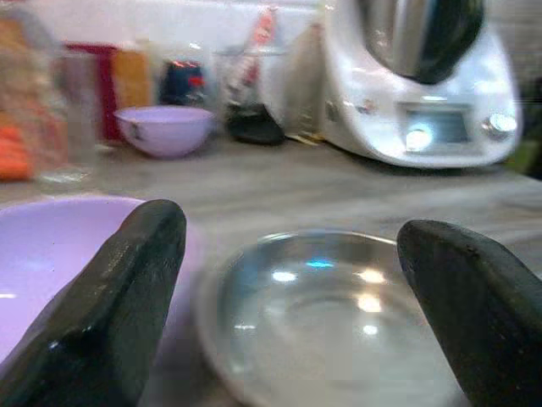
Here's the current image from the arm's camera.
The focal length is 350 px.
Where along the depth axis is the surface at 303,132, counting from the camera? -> Roughly 68 centimeters from the viewpoint.
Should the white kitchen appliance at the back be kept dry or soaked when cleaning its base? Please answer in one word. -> Dry
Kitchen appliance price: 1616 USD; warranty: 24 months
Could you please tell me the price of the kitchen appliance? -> The kitchen appliance costs 1616 USD.
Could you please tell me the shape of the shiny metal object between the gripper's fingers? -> Round and bowl-shaped
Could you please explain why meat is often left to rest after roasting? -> Resting lets the juices settle back through the meat, so it stays moist when it is cut.
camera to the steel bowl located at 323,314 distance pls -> Looks like 22 centimeters.
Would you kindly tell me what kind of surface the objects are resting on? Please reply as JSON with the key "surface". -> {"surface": "countertop"}
